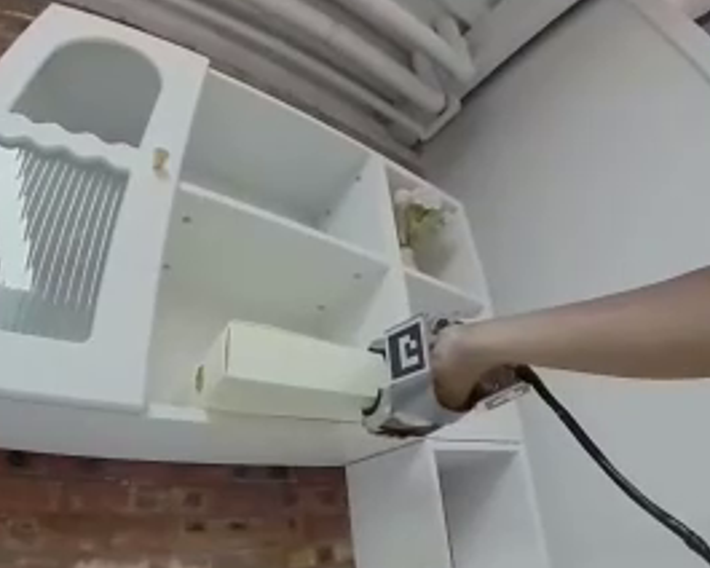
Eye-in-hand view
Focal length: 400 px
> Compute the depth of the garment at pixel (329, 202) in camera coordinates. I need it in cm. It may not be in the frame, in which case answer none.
none
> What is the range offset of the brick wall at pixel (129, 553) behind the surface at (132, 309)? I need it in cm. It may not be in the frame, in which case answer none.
9.8 cm.
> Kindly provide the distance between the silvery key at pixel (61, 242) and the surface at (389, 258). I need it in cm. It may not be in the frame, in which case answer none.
none
